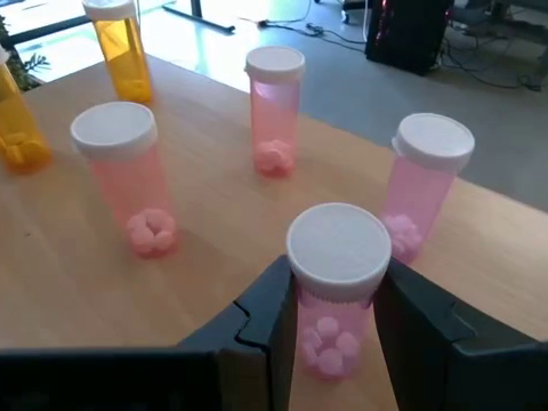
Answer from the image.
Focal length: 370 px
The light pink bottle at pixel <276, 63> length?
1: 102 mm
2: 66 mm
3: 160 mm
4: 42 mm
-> 2
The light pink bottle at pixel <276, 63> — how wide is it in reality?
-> 22 mm.
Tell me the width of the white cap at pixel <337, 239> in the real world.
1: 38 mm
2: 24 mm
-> 2
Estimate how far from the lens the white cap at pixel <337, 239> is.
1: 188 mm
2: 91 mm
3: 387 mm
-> 2
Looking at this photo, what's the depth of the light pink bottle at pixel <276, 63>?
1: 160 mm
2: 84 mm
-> 1
